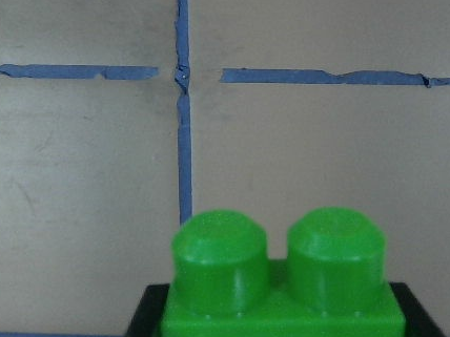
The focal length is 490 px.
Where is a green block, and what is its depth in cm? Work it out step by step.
Pixel: (279, 309)
Edges: (169, 295), (392, 295)
Apparent size = 392 - 169 = 223 px
Actual size ≈ 6.2 cm
Depth = focal length × actual size / apparent size = 490 × 6.2 / 223 = 13.6 cm
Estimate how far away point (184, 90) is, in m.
0.355
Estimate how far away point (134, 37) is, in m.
0.346
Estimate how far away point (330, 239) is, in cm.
12.1
